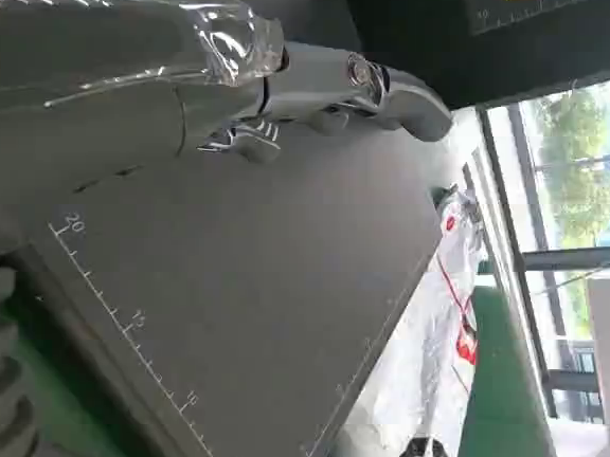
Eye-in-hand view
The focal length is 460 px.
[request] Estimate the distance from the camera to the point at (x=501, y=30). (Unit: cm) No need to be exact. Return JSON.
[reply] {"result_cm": 32}
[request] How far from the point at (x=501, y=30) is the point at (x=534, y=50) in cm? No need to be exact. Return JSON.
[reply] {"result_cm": 3}
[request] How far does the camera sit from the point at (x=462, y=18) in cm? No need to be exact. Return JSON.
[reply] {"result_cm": 33}
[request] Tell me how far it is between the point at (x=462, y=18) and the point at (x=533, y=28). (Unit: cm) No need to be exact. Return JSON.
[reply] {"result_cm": 5}
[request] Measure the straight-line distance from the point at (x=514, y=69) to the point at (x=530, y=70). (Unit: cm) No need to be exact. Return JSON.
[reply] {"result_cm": 1}
